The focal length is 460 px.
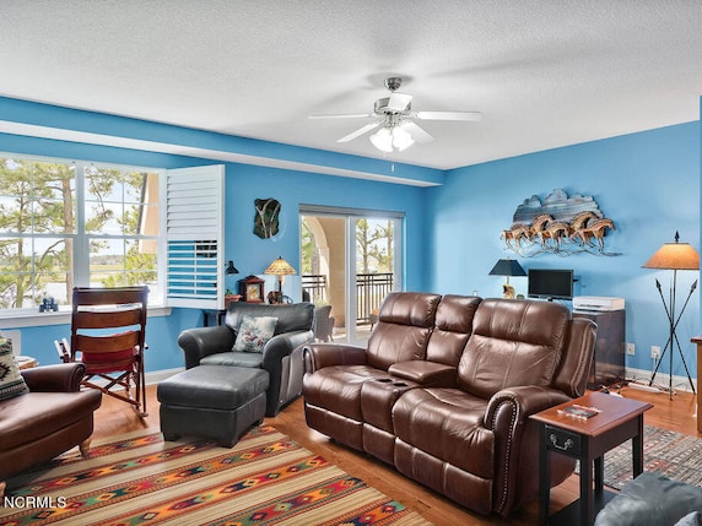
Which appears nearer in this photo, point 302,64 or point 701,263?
point 302,64

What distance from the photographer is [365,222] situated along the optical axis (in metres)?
6.51

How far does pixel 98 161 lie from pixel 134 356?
1.96 metres

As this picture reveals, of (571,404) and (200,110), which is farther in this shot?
(200,110)

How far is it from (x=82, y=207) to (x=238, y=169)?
165 centimetres

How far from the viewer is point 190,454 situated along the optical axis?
120 inches

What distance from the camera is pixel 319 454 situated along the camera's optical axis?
10.1 feet

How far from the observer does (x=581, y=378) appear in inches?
101

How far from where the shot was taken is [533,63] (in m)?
3.00

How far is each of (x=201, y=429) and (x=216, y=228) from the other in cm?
210

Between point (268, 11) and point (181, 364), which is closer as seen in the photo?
point (268, 11)

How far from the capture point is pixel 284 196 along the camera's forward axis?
561 cm

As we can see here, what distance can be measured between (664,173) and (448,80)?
274cm

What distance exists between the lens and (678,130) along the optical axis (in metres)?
4.46

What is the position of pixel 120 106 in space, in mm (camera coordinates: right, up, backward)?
(-1898, 1295, -3760)

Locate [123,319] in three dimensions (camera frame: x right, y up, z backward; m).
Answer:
(-1.84, -0.46, -3.69)

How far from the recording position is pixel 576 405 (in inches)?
90.5

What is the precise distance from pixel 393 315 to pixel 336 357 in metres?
0.57

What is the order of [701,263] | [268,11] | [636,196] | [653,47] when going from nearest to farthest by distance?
[268,11], [653,47], [701,263], [636,196]

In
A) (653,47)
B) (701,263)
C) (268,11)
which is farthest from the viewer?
(701,263)

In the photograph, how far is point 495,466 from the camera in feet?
7.25

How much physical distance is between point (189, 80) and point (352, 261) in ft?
11.8

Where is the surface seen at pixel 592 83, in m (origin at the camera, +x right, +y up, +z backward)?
(1.76, 1.31, -3.38)
